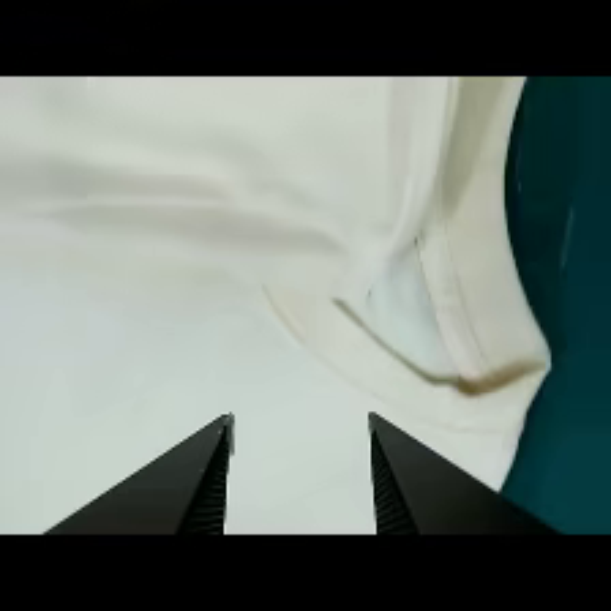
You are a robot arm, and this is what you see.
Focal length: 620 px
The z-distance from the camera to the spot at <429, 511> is 112 mm.
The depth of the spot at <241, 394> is 299 mm.
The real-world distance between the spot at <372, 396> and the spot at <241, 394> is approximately 62 mm.
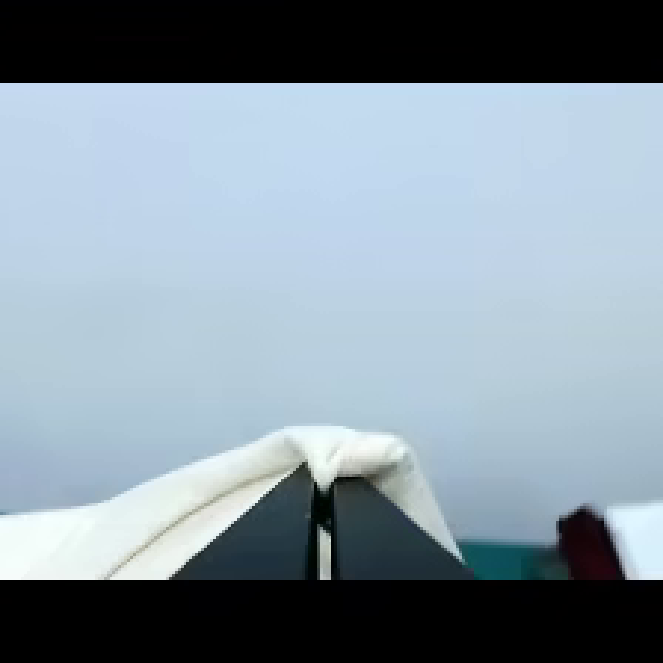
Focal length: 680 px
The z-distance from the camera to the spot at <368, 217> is 600 mm.
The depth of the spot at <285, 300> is 643 mm.
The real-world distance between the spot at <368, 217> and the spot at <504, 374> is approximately 201 mm.
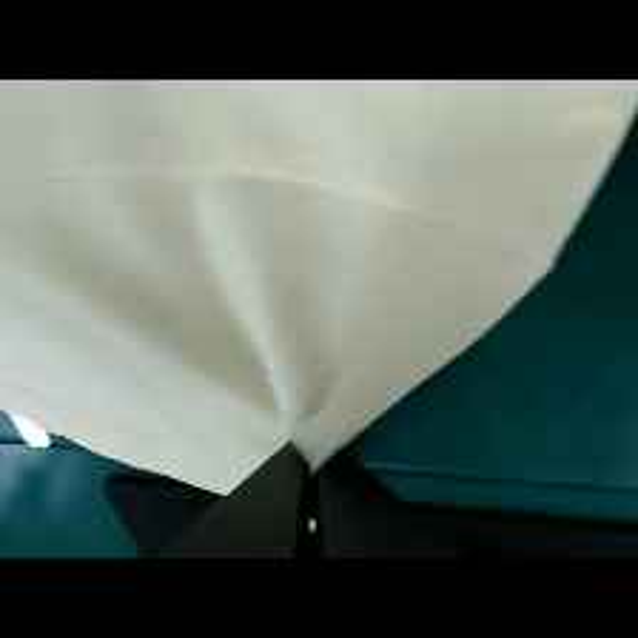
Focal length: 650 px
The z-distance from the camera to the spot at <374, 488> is 127 mm.
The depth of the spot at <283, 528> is 114 mm.
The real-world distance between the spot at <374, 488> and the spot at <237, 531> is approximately 30 mm.
